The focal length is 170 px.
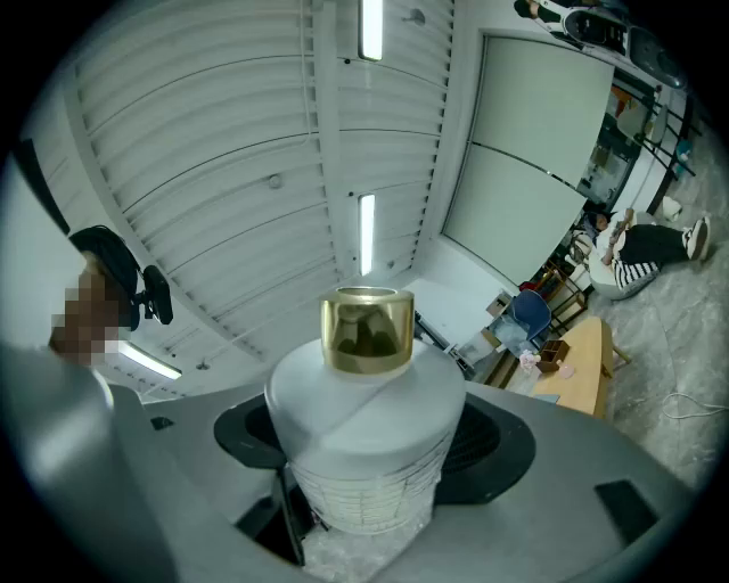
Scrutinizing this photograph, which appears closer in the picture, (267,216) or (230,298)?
(267,216)

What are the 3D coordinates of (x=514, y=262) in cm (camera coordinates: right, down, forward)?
(234.5, -46.8, 224.4)

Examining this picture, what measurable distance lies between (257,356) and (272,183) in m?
2.595

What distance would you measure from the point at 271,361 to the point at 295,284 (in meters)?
1.822

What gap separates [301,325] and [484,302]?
11.139 ft

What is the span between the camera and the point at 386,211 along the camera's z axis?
2.379m

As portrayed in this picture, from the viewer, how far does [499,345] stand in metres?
2.798

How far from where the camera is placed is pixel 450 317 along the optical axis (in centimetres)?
381.7

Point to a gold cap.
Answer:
(367, 330)

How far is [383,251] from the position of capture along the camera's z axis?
2983mm

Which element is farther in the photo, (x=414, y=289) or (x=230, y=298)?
(x=414, y=289)

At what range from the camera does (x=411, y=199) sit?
2529mm

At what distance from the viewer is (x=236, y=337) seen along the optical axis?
2073 millimetres

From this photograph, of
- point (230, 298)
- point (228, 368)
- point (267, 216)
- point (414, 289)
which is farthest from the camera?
point (414, 289)

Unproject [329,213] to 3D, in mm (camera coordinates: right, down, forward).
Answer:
(-443, -897, 1839)

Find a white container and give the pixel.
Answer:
(367,421)

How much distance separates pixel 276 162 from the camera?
1.167m

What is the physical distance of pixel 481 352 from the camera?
10.496 ft

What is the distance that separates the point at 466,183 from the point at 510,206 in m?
0.802
